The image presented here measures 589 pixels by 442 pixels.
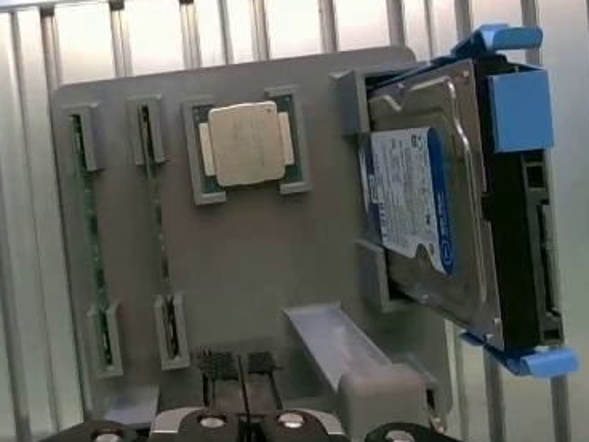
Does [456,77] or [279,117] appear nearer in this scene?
[456,77]

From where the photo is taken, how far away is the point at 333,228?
1.204 ft

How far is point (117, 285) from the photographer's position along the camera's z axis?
0.349m

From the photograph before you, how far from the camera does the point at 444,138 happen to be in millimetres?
245

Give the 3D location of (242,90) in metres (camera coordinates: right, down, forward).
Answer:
(-0.030, -0.074, 0.351)

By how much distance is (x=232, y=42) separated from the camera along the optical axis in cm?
35.5

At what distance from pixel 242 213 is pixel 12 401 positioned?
17.2 cm

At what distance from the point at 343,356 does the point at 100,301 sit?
134 mm

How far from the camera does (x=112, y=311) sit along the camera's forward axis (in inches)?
13.04

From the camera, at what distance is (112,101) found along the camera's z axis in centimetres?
34.0

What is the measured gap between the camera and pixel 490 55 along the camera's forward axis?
0.220 metres

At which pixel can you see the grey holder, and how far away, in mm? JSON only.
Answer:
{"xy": [229, 265], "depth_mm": 358}

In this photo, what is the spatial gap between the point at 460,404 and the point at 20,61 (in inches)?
12.93

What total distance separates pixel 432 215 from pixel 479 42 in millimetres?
76

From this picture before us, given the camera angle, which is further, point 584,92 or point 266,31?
point 584,92

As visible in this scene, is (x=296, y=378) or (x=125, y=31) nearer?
(x=125, y=31)

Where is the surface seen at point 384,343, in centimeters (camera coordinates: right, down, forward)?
(5.1, 7.0, 38.0)

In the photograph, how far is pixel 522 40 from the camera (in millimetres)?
209
